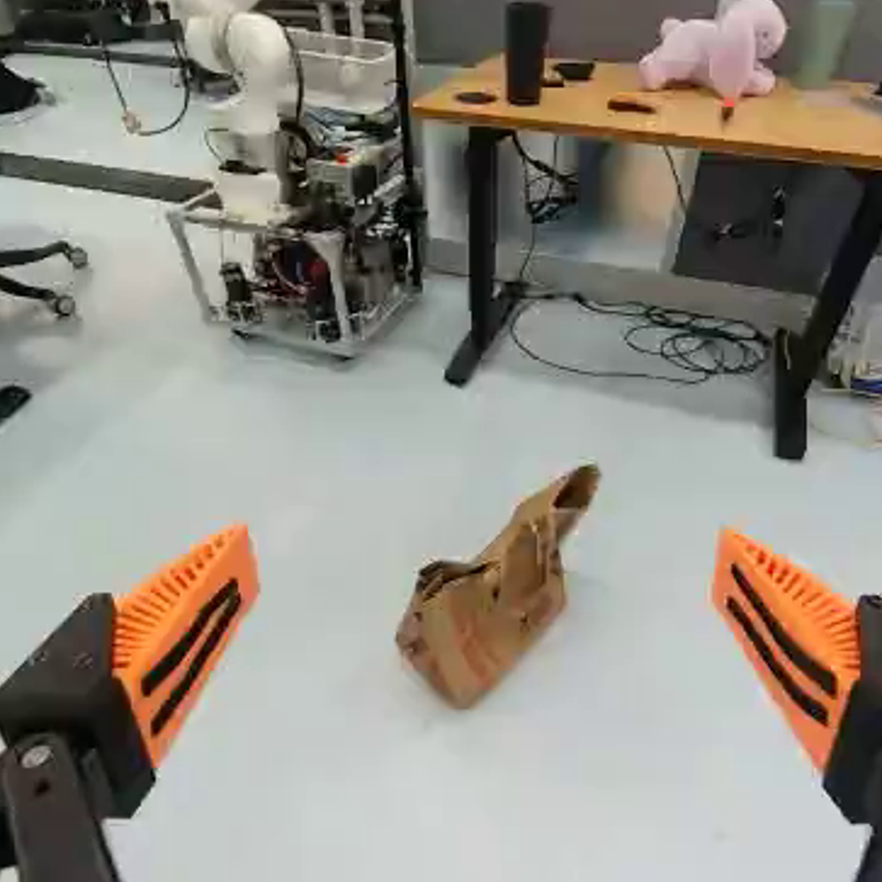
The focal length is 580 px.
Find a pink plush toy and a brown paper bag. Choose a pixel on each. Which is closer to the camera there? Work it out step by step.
Pink plush toy: pixel (717, 57), depth ≈ 119.6 cm
Brown paper bag: pixel (475, 615), depth ≈ 84.9 cm
Depths: 84.9 < 119.6
Answer: brown paper bag
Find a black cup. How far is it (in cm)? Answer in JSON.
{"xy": [528, 20], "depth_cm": 101.7}
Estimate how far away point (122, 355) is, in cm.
171.2
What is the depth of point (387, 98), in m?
1.390
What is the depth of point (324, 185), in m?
1.400
